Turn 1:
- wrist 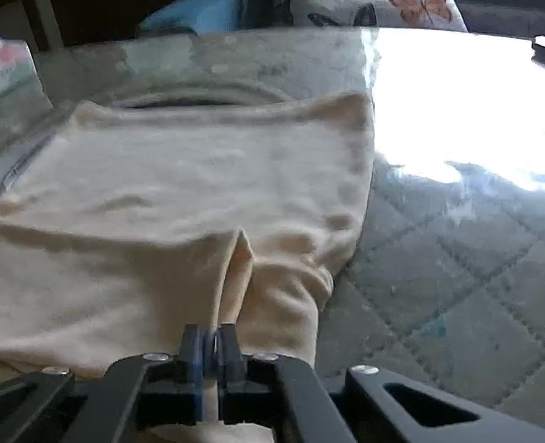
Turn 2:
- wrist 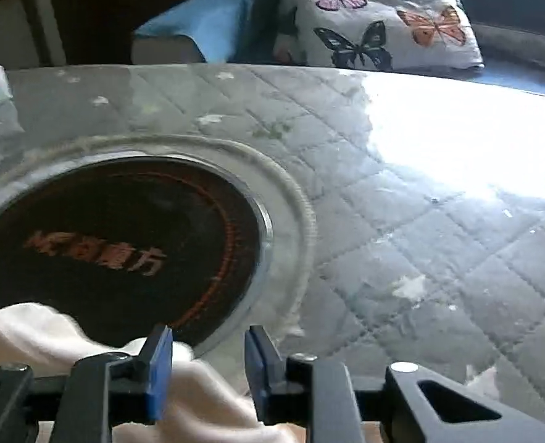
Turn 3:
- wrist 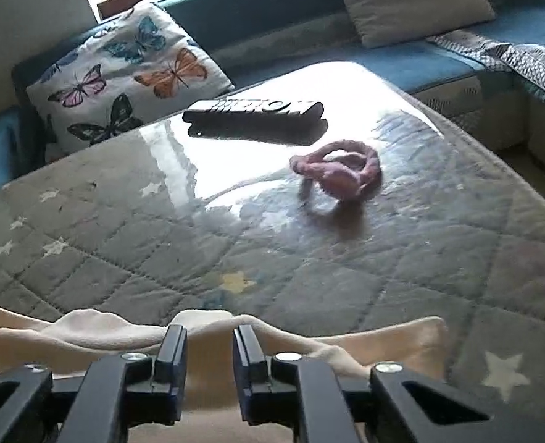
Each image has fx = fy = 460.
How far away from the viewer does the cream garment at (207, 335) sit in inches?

It's roughly 7.7 in from the lens.

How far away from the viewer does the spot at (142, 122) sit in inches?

Looks like 55.9 in.

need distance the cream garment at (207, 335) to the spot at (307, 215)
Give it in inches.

Somewhere around 5.4 in.

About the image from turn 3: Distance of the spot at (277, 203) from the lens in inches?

Depth: 13.1 in.

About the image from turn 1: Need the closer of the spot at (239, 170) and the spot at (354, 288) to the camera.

The spot at (354, 288) is in front.

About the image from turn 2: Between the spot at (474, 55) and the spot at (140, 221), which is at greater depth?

The spot at (474, 55).

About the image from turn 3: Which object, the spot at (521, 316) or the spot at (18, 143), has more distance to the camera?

The farther one is the spot at (18, 143).

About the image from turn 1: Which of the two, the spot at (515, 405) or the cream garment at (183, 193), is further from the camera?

The cream garment at (183, 193) is further away.

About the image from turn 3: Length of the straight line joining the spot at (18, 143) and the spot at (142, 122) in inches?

Roughly 21.9 in in a straight line.

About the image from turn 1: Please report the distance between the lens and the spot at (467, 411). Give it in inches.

Somewhere near 2.8 in.

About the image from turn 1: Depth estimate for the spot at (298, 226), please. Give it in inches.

Maybe 10.0 in.

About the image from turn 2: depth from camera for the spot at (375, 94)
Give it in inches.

Close to 18.2 in.

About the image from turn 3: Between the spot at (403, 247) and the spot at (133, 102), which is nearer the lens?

Closer: the spot at (403, 247)

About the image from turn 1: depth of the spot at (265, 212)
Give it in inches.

Looks like 10.7 in.

